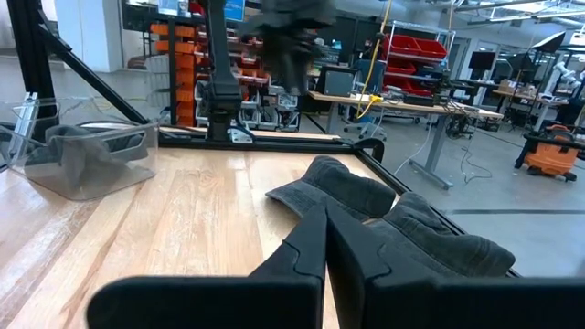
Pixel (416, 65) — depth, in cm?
343.4 cm

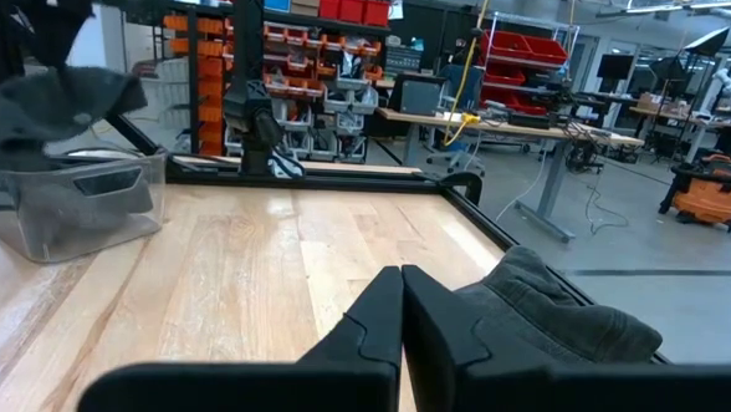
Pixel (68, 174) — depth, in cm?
41.5 cm

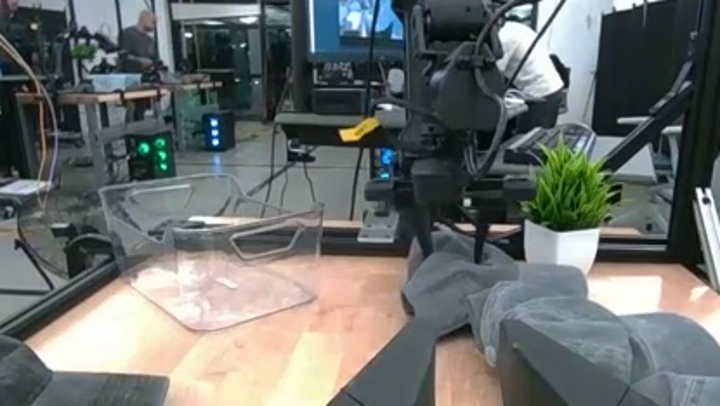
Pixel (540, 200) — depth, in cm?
66.6 cm

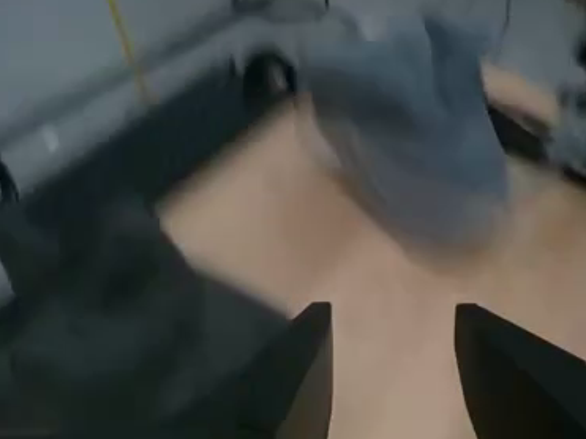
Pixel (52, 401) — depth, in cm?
31.0 cm

